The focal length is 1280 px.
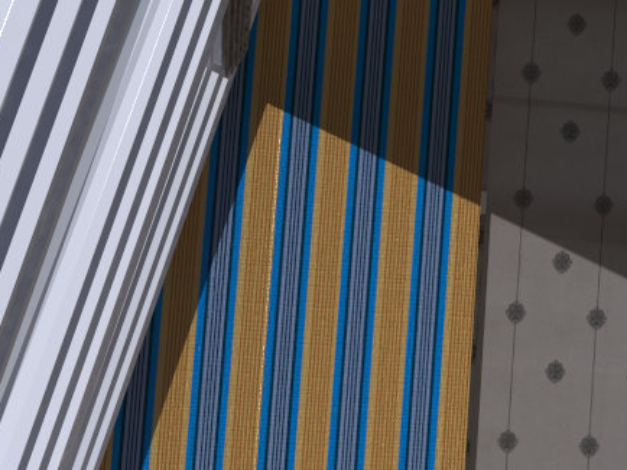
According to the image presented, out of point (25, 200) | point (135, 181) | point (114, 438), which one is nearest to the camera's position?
point (25, 200)

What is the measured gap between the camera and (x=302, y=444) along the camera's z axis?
15.1 ft

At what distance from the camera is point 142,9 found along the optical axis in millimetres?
20654

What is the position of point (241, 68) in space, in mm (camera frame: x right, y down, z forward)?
(-259, -604, 4688)

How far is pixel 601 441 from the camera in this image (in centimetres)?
472

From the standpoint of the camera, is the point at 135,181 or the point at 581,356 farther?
the point at 581,356

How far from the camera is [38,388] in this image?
9.99 feet

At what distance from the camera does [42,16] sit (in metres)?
1.61

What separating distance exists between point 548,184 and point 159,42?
209cm

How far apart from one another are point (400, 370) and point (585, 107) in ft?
3.99

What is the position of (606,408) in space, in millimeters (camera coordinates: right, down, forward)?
(1092, 647, 4731)

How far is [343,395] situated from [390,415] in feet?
0.62

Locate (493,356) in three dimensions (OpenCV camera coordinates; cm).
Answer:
(67, 45, 471)

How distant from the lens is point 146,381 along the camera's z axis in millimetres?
4585

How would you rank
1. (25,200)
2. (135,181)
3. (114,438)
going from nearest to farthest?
(25,200), (135,181), (114,438)

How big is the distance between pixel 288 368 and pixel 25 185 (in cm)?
308

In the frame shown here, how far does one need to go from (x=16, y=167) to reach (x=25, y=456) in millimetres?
1600

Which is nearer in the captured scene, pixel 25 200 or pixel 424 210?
pixel 25 200

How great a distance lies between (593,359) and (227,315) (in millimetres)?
1368

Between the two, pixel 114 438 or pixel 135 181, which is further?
pixel 114 438

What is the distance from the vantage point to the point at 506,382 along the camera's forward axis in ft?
15.4

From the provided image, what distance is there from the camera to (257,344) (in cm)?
462

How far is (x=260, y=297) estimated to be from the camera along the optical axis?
4.64 m
